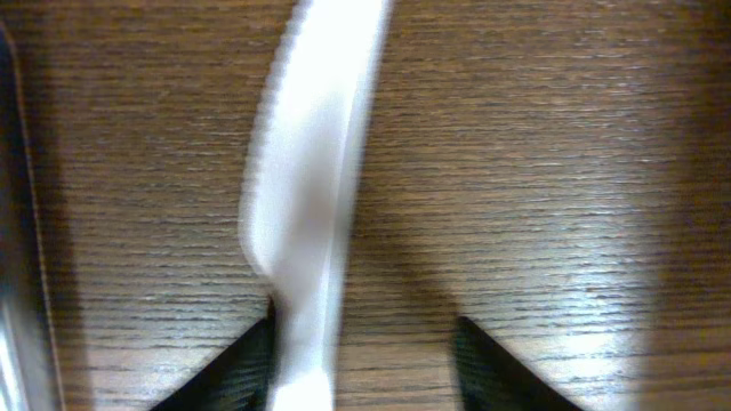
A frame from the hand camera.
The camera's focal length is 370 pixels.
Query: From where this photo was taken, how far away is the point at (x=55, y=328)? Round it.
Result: ~0.10m
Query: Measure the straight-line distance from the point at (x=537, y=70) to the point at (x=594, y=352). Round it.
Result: ~0.08m
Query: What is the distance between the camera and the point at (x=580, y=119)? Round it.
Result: ~0.08m
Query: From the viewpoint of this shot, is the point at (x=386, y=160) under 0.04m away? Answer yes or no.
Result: no
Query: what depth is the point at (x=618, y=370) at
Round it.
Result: ~0.10m
